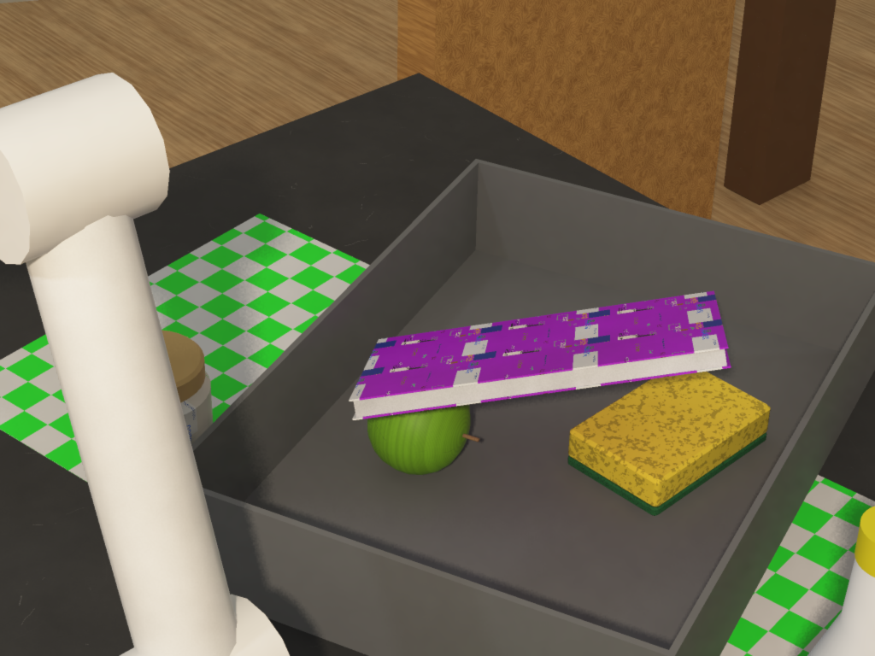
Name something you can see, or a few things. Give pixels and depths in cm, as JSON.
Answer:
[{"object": "book", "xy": [543, 355], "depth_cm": 108.6}]

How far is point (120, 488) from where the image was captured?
32.75 inches

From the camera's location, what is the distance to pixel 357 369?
1.250 meters

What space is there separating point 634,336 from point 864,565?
325mm

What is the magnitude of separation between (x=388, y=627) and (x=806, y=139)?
6.426ft

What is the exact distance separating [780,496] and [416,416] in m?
0.215

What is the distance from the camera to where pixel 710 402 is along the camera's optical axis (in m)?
1.193

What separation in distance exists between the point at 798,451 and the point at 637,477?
0.098m

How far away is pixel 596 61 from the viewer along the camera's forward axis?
2.392 meters

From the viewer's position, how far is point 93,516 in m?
1.141

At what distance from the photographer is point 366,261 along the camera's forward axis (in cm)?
137.6

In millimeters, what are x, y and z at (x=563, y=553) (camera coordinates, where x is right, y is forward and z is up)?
(73, 1115, -131)

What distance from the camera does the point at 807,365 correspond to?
4.181ft

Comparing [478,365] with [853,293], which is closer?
[478,365]

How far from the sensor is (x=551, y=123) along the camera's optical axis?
2.387 meters

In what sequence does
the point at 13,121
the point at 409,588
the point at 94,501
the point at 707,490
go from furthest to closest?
the point at 707,490 → the point at 409,588 → the point at 94,501 → the point at 13,121

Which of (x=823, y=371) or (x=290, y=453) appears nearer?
(x=290, y=453)

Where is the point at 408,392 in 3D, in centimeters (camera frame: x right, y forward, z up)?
(-1.6, 105.7, -3.5)
